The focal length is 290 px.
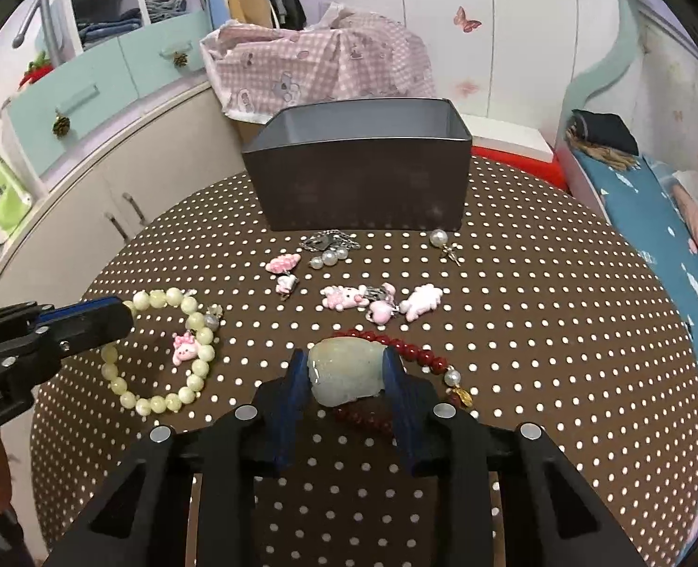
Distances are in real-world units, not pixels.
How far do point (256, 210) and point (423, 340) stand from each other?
6.91 inches

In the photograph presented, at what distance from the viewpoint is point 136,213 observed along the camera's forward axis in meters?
0.585

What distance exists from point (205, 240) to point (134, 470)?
20.2cm

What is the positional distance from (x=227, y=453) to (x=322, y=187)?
0.156 metres

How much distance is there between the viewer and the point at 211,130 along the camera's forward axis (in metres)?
0.743

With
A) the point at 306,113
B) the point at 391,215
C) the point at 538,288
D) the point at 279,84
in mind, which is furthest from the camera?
the point at 279,84

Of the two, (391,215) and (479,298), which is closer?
(479,298)

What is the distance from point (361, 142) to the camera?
0.147m

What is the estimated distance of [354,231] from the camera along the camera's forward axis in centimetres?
20.0

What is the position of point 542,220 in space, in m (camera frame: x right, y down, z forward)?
(0.153, -0.050, 0.187)

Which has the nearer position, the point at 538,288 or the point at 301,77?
the point at 538,288

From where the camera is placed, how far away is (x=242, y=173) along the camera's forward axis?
288mm

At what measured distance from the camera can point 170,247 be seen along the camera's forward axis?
0.223 m

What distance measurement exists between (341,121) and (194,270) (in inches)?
6.79

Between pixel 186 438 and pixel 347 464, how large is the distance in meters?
0.071

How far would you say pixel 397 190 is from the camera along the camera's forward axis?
169 mm

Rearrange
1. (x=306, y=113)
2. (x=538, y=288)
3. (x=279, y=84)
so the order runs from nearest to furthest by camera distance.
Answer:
(x=538, y=288)
(x=306, y=113)
(x=279, y=84)

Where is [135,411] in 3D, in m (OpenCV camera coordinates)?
(-0.131, 0.078, 0.128)

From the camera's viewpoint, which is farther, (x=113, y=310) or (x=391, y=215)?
(x=391, y=215)

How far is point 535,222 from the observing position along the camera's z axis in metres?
0.187

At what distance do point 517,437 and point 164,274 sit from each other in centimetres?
24.6

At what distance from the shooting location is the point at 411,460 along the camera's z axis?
6.4 centimetres

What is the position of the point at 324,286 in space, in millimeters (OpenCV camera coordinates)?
(-15, 2, 172)
